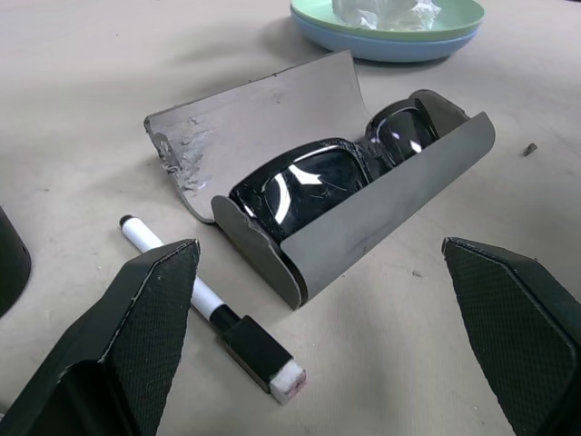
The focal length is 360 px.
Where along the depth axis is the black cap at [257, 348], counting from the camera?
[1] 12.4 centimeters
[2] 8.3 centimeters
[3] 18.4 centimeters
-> [1]
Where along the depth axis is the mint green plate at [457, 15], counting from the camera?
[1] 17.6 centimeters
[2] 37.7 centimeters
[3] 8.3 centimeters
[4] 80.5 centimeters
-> [2]
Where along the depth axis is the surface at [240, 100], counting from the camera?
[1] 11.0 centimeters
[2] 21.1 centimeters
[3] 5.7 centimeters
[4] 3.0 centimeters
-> [2]
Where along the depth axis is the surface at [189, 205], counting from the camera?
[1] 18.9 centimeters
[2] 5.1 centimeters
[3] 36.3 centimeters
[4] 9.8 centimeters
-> [1]
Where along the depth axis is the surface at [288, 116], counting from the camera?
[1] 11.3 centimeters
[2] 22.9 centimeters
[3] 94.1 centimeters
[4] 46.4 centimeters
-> [2]
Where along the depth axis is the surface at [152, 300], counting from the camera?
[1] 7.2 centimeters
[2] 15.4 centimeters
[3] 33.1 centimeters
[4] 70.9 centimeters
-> [1]
